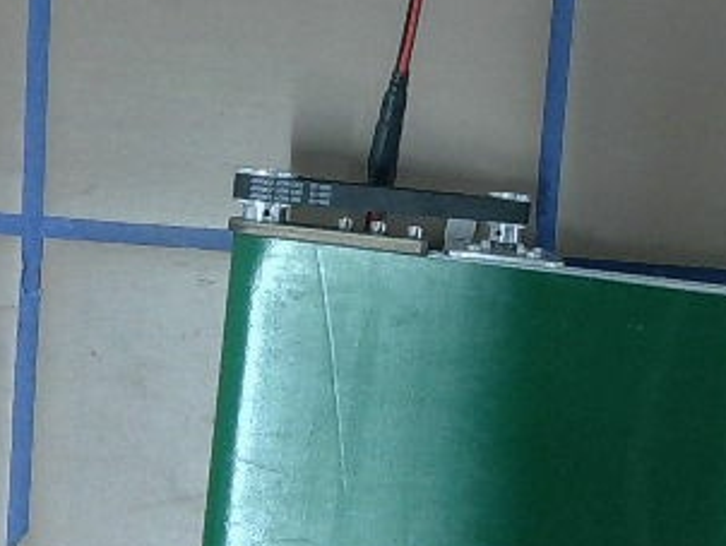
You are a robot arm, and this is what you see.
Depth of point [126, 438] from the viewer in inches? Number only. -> 21.6
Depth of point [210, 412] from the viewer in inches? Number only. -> 21.3
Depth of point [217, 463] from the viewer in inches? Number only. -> 18.4
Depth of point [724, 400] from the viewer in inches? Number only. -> 17.4
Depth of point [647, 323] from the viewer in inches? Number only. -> 17.4
